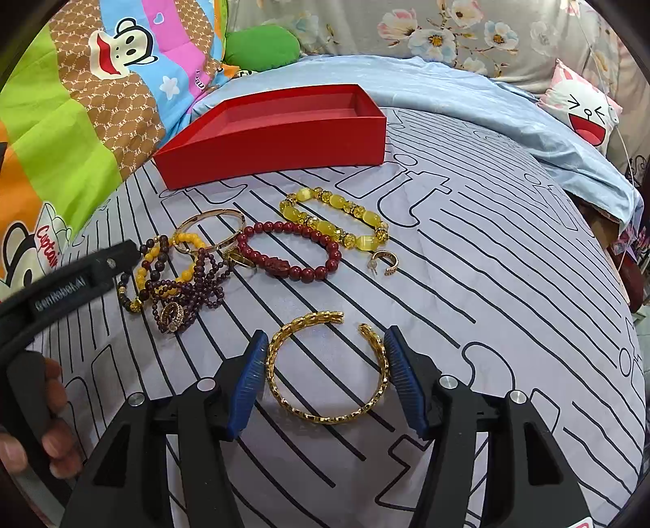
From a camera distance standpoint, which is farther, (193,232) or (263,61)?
(263,61)

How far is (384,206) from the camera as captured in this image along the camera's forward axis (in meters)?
0.188

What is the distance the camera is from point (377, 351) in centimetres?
12.0

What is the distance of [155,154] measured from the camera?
7.98 inches

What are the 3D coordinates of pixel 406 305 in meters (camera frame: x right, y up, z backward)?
(0.045, -0.018, -0.135)

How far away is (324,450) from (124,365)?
13.4 centimetres

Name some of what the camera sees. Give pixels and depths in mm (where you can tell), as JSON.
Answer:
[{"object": "white cartoon cushion", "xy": [581, 109]}, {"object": "red bead bracelet", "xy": [293, 253]}, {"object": "small gold hoop", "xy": [384, 260]}, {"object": "gold cuff bangle", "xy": [329, 410]}, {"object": "open red box", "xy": [284, 142], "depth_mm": 205}, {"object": "light blue sheet", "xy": [507, 113], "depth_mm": 355}]

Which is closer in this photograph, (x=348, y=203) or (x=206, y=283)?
(x=206, y=283)

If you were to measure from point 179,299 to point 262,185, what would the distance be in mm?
131

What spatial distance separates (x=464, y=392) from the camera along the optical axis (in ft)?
0.214

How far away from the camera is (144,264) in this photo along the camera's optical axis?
165 mm

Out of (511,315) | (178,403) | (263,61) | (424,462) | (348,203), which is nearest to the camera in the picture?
(178,403)

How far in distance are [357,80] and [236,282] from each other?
0.543 meters

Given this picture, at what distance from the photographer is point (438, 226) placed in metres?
0.172

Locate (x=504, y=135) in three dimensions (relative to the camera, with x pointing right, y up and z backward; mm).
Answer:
(346, 269, -341)

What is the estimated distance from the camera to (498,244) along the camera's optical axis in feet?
0.514

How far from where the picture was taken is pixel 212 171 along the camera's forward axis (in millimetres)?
224

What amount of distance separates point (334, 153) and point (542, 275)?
20.6 centimetres
